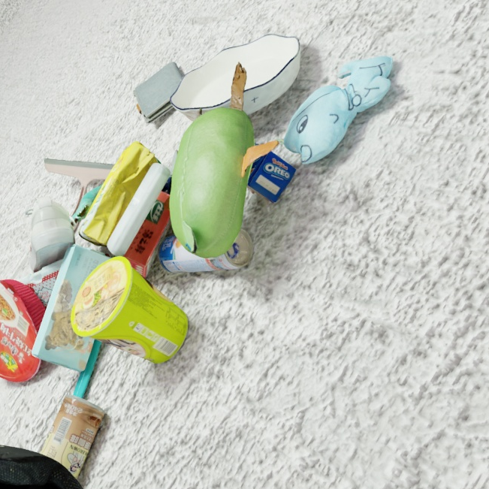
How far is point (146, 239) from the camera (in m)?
0.966
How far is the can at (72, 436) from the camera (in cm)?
90.6
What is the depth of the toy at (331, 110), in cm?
86.3
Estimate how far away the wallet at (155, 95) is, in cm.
129.9
